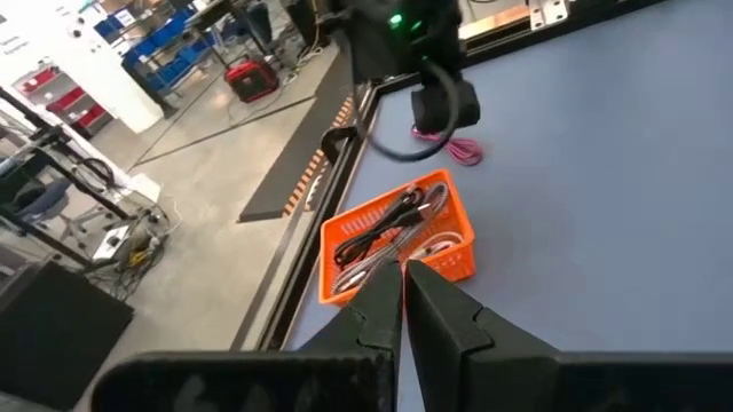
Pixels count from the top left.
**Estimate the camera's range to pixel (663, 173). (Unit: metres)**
It's 0.334m away.

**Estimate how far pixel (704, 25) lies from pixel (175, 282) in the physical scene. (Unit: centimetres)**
roughly 269.7cm

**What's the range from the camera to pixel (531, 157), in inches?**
Pixel (531, 157) sits about 16.8in away.

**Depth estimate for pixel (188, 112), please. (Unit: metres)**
5.200m.

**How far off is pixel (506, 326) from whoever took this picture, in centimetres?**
I'd estimate 6.6cm.

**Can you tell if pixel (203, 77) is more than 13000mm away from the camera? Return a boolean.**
False

